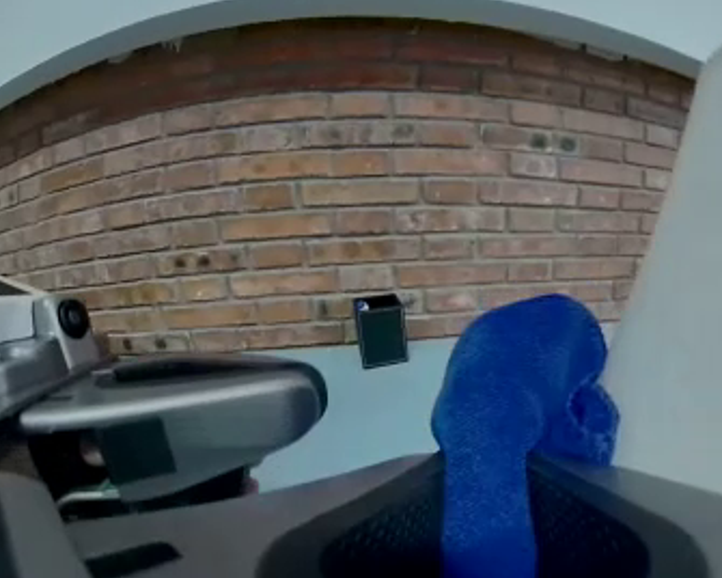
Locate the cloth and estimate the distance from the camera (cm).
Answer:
[516,404], 9.3 cm

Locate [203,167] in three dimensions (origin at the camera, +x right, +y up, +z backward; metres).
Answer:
(-0.343, 0.250, -0.701)

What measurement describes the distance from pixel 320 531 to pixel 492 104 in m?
0.740

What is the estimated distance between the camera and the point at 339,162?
0.666 metres

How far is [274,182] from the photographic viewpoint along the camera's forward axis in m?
0.693

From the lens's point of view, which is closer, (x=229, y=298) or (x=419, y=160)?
(x=419, y=160)

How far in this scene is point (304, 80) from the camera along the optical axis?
633 millimetres

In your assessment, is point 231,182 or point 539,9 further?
point 231,182

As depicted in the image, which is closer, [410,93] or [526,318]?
[526,318]

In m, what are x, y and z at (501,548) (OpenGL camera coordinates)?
(0.039, -0.087, -0.083)

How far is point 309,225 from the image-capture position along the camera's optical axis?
70.4 centimetres

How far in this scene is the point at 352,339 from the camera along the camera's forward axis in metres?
0.759

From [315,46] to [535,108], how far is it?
1.566 feet

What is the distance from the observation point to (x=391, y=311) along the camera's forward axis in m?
0.609

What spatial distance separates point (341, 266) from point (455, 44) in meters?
0.523

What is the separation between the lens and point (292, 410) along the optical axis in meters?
0.112

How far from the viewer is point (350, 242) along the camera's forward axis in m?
0.704

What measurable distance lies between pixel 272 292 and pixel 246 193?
213mm
